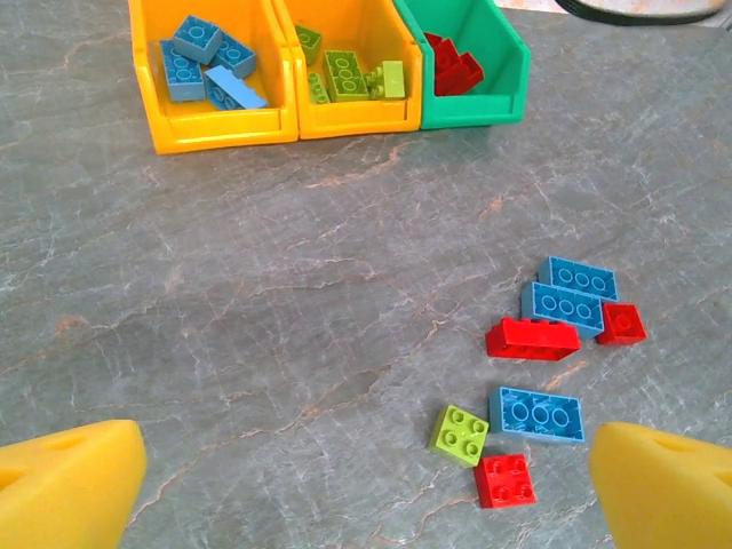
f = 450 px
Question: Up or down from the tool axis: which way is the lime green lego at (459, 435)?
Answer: down

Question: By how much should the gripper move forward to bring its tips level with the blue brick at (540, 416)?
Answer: approx. 187 millimetres

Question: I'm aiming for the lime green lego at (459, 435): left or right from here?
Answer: right

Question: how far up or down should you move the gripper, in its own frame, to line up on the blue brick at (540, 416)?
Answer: down 167 millimetres

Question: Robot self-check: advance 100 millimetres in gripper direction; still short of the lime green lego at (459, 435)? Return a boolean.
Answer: true

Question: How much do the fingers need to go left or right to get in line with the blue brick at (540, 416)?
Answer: right 130 millimetres

